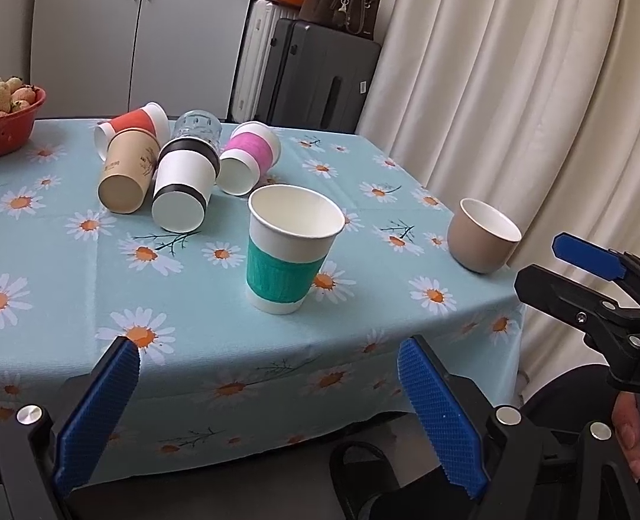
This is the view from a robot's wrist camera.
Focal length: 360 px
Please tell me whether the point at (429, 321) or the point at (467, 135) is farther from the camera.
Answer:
point at (467, 135)
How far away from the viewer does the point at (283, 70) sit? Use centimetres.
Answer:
127.4
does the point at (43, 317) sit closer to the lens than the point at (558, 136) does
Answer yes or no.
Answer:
yes
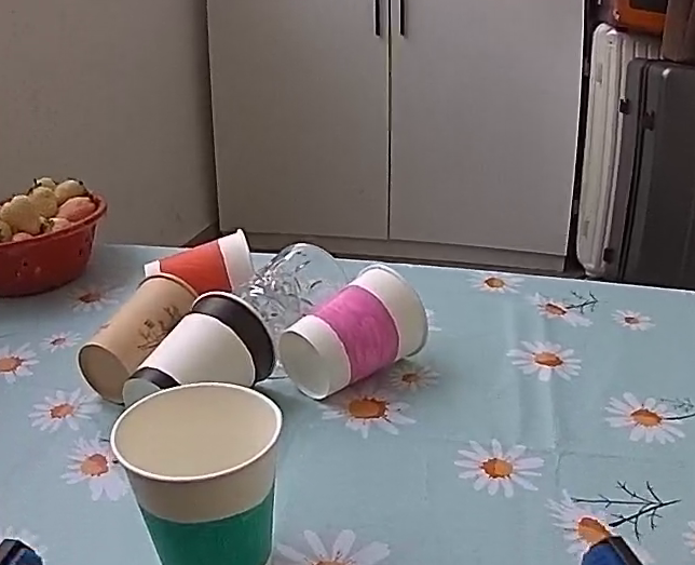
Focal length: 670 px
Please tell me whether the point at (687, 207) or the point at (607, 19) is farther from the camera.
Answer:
point at (607, 19)
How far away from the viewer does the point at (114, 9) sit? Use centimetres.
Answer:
131.8
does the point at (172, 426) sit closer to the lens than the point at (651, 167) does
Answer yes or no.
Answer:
yes
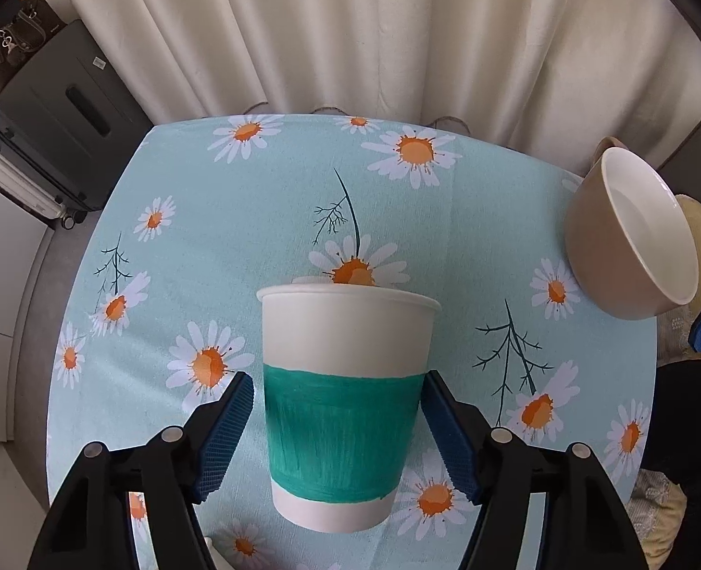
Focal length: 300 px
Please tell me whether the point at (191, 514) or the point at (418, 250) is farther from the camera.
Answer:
point at (418, 250)
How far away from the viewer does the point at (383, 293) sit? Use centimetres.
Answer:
8.9
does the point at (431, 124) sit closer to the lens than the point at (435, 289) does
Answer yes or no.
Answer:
no
